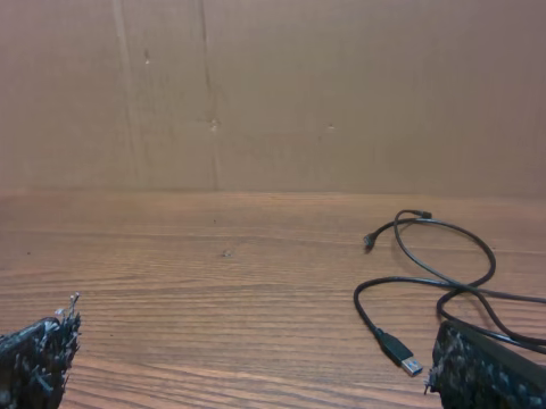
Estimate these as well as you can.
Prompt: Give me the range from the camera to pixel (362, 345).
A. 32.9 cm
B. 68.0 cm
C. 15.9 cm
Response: A

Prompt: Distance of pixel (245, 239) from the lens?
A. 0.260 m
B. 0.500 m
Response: B

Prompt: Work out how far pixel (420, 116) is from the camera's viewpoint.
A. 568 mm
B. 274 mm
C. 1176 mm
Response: A

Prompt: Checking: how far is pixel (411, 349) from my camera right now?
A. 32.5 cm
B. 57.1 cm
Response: A

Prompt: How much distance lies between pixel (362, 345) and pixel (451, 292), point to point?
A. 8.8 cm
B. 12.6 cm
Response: B

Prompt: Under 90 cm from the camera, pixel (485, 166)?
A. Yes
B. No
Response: A

